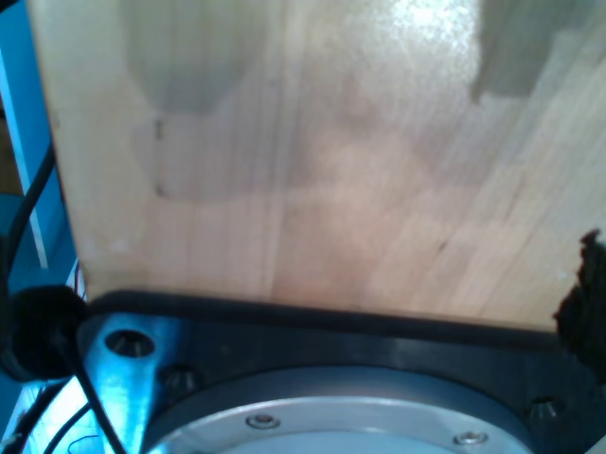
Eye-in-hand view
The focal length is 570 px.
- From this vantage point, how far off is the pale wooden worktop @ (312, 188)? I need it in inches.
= 4.5
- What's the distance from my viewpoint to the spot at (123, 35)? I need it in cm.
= 9.4
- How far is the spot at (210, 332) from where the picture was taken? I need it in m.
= 0.137
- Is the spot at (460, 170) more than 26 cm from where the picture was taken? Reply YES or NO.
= NO.
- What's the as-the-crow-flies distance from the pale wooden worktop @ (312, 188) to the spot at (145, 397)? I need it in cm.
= 8.0
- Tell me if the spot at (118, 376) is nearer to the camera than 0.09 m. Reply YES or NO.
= NO.
